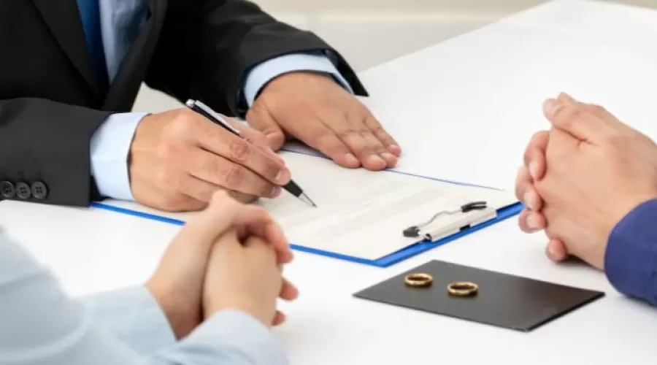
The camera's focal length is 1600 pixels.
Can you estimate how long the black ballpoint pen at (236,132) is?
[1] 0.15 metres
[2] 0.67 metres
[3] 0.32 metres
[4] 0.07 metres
[1]
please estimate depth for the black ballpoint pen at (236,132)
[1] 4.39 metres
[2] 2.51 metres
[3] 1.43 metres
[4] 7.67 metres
[3]
